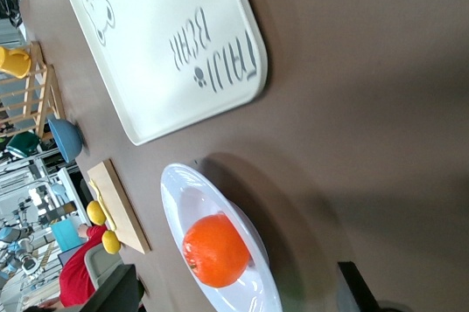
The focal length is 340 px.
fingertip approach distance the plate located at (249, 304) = 8.0 inches
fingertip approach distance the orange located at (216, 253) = 6.0 inches
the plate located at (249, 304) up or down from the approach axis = Down
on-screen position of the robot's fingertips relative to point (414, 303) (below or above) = Above
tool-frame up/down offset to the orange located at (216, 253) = 2.4 inches down
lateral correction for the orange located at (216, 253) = Left
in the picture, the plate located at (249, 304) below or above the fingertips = Below
